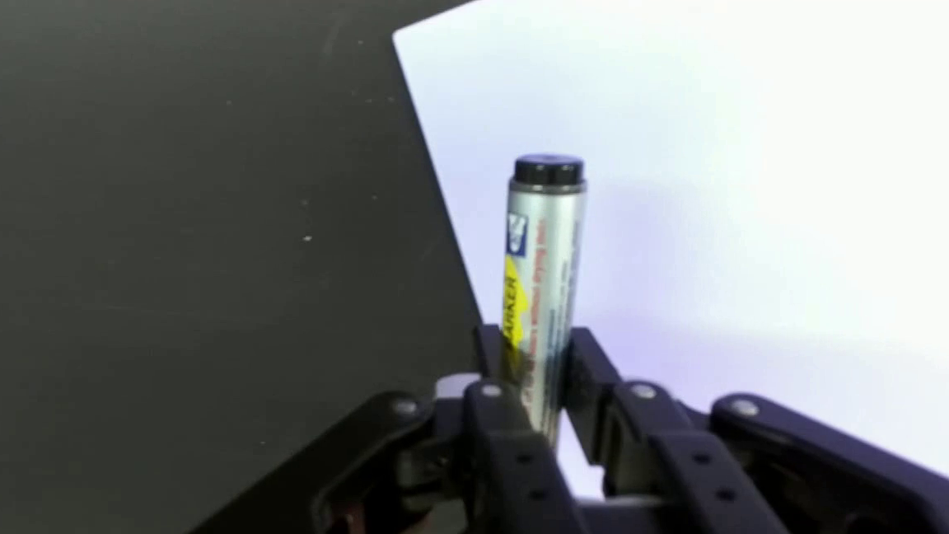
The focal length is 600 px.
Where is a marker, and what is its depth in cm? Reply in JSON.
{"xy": [544, 264], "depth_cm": 14.5}
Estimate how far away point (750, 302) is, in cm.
23.0
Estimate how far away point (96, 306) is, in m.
0.230
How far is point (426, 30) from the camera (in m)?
0.187
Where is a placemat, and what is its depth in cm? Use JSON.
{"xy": [753, 165], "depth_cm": 20.6}
